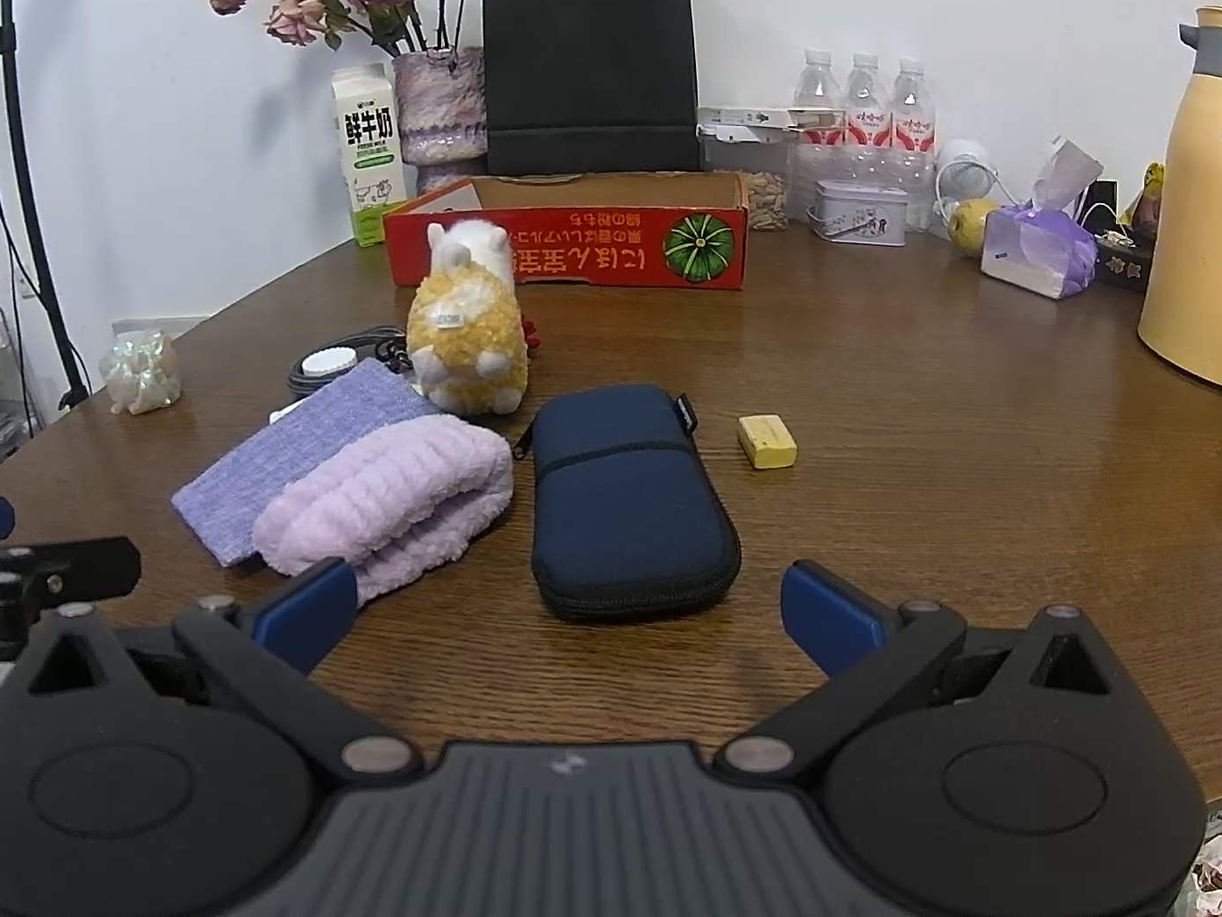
If only the left half of the picture were blacked out, would the purple woven pouch at (226,499) be mostly blacked out too?
Yes.

Suppose the frame were flipped horizontally; would the purple woven pouch at (226,499) then be rightward of the small yellow block at (766,440)?
Yes.

